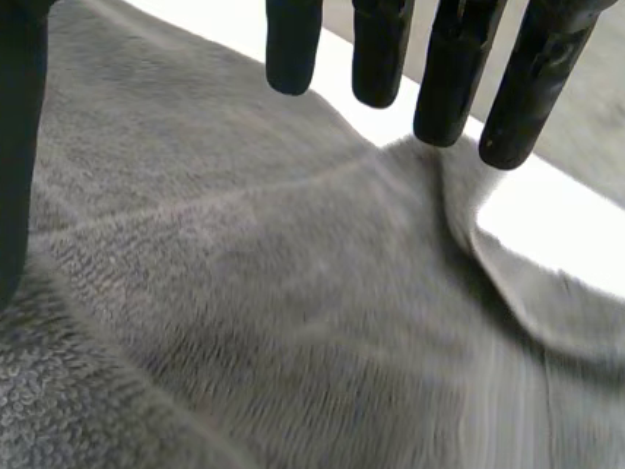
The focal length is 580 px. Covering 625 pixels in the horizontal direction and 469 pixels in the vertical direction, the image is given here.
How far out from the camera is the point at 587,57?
0.60 metres

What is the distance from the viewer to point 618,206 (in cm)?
61.0

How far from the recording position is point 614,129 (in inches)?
23.62

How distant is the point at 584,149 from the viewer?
61.8cm

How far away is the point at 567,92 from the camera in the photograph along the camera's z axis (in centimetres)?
61.4

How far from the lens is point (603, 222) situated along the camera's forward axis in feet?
1.87
